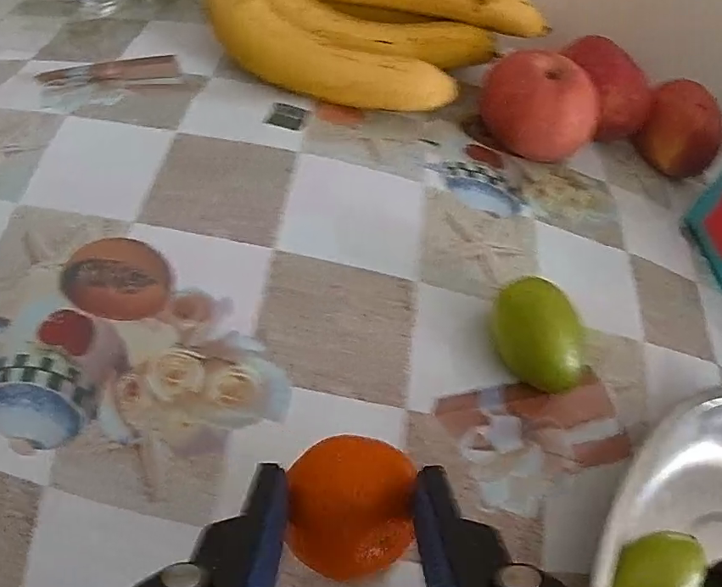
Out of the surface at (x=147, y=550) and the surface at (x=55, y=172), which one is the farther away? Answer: the surface at (x=55, y=172)
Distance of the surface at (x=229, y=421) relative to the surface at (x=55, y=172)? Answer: approx. 160 mm
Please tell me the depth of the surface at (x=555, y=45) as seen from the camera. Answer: approx. 383 mm
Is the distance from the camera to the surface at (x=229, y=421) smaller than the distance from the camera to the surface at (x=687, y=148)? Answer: yes
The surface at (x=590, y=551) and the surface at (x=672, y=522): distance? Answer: approx. 56 mm
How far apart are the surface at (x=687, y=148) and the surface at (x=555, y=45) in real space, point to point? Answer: approx. 138 mm
